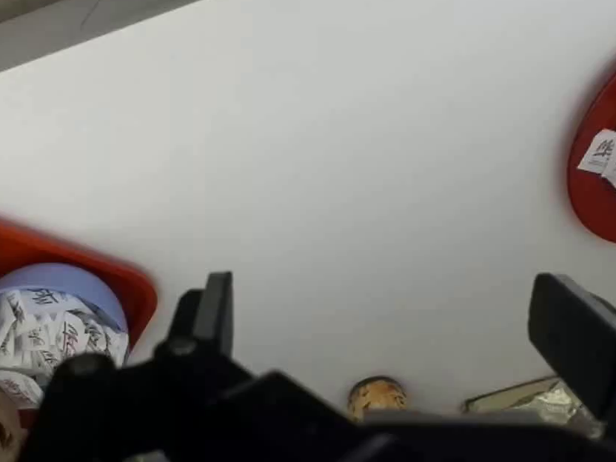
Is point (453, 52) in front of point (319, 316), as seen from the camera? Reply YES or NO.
YES
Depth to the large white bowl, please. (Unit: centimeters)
large white bowl not visible
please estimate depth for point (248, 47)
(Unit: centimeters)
approx. 45 cm
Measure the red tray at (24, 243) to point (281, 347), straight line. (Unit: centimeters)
approx. 31 cm
